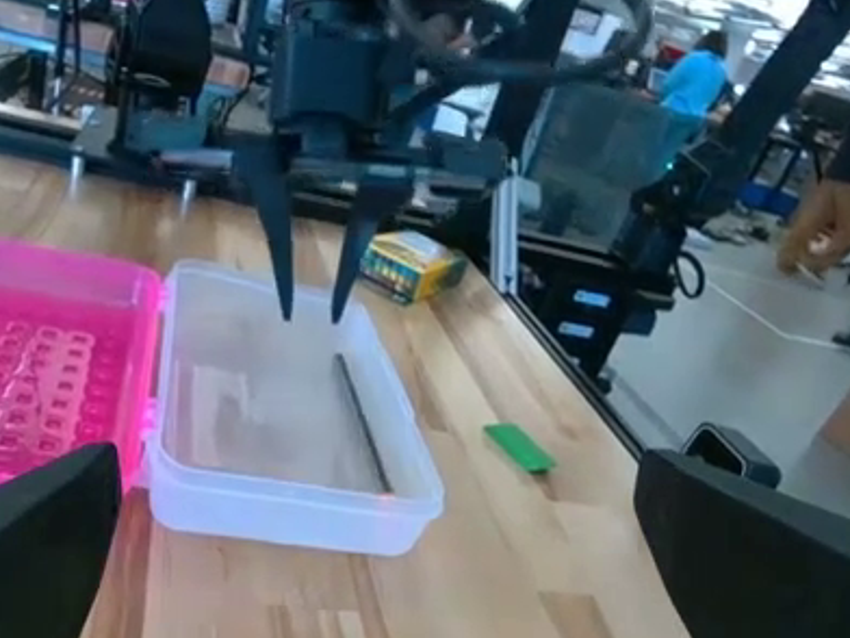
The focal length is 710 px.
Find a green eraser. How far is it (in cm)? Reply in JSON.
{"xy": [525, 452], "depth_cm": 44.1}
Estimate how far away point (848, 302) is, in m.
4.278
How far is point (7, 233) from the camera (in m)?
0.521
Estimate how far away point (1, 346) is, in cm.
38.7
